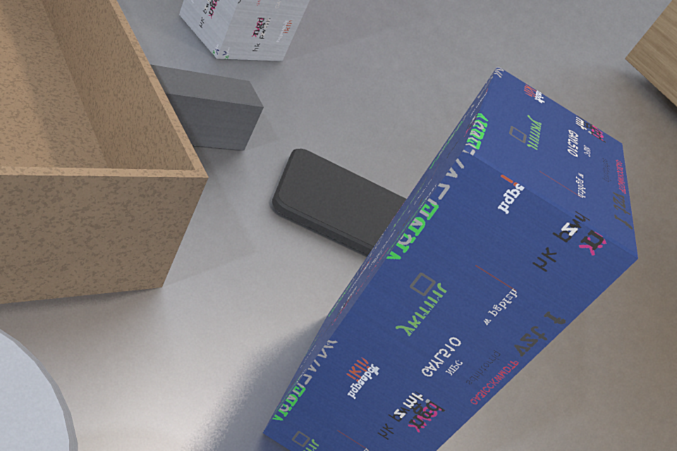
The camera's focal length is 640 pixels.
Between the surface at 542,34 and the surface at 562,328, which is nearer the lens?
surface at 562,328

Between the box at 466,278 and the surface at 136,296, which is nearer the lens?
box at 466,278

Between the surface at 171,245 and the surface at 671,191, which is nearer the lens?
surface at 171,245

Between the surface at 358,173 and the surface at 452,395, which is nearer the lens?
surface at 452,395

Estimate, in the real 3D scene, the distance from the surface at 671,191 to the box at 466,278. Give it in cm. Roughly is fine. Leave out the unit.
68

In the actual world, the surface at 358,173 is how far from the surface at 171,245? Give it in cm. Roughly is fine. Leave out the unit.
21

